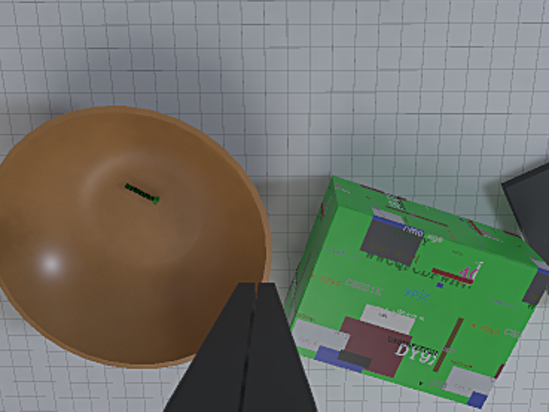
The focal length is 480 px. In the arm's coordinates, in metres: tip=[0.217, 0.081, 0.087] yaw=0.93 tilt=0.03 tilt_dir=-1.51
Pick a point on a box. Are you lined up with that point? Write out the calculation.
Box: pixel (412, 293)
Going straight down, the gripper lands at: (273, 187)
Error right in the image ≈ 0.070 m
Error up in the image ≈ -0.037 m
Image right, in the arm's axes = (cos(yaw), sin(yaw)) = (cos(0.93), sin(0.93)) = (0.598, 0.802)
Image up, in the arm's axes = (-sin(yaw), cos(yaw)) = (-0.802, 0.598)
Move = error right · image right + error up · image up = 0.070 · (0.598, 0.802) + (-0.037) · (-0.802, 0.598) = (0.072, 0.034) m
New position = tip + move = (0.217, 0.081) + (0.072, 0.034) = (0.289, 0.115) m
Distance to move = √(0.072² + 0.034²) = 0.080 m
Lined up (within 0.02 m)? 0.080 ≥ 0.02, so no
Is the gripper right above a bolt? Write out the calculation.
Bolt: pixel (143, 194)
Going straight down, the gripper lands at: (273, 187)
Error right in the image ≈ -0.069 m
Error up in the image ≈ -0.001 m
Image right, in the arm's axes = (cos(yaw), sin(yaw)) = (cos(0.93), sin(0.93)) = (0.598, 0.802)
Image up, in the arm's axes = (-sin(yaw), cos(yaw)) = (-0.802, 0.598)
Move = error right · image right + error up · image up = -0.069 · (0.598, 0.802) + (-0.001) · (-0.802, 0.598) = (-0.040, -0.056) m
New position = tip + move = (0.217, 0.081) + (-0.040, -0.056) = (0.177, 0.025) m
Distance to move = √((-0.040)² + (-0.056)²) = 0.069 m
Lined up (within 0.02 m)? 0.069 ≥ 0.02, so no
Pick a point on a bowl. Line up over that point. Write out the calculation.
Bowl: pixel (122, 244)
Going straight down, the gripper lands at: (273, 187)
Error right in the image ≈ -0.083 m
Error up in the image ≈ -0.034 m
Image right, in the arm's axes = (cos(yaw), sin(yaw)) = (cos(0.93), sin(0.93)) = (0.598, 0.802)
Image up, in the arm's axes = (-sin(yaw), cos(yaw)) = (-0.802, 0.598)
Move = error right · image right + error up · image up = -0.083 · (0.598, 0.802) + (-0.034) · (-0.802, 0.598) = (-0.022, -0.087) m
New position = tip + move = (0.217, 0.081) + (-0.022, -0.087) = (0.195, -0.006) m
Distance to move = √((-0.022)² + (-0.087)²) = 0.090 m
Lined up to begin with (within 0.02 m)? 0.090 ≥ 0.02, so no
